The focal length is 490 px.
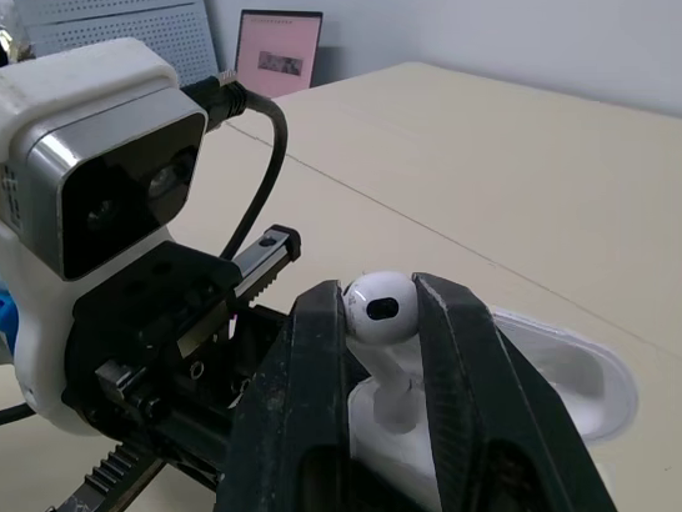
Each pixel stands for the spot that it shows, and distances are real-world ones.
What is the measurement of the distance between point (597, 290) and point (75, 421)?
1.019 feet

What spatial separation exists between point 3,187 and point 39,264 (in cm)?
2.3

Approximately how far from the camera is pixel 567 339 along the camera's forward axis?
0.096 m

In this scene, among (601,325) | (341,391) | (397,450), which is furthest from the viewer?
(601,325)

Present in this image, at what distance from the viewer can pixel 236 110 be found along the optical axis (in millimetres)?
155

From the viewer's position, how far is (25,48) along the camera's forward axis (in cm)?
106.0

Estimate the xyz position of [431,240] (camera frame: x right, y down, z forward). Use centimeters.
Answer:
(7.2, -1.2, 38.9)

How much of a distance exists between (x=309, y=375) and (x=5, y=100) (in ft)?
0.261

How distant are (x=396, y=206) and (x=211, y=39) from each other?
42.39 inches

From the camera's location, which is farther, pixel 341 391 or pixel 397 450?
pixel 397 450

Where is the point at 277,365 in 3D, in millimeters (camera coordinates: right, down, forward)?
(-9, 16, 73)

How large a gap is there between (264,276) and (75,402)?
6.4 cm

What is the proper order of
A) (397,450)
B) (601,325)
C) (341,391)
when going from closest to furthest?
1. (341,391)
2. (397,450)
3. (601,325)

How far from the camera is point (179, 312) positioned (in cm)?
12.9

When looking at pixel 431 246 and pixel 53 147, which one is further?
pixel 431 246

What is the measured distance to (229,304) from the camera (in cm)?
14.4

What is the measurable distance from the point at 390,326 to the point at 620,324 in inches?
10.33

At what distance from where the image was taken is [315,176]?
1.644ft

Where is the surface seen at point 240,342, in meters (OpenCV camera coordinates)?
(-0.032, 0.028, 0.155)

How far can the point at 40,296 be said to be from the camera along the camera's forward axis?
4.69 inches

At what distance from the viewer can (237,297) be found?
0.149 meters

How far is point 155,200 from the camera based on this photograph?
5.17 inches

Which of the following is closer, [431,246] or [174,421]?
[174,421]
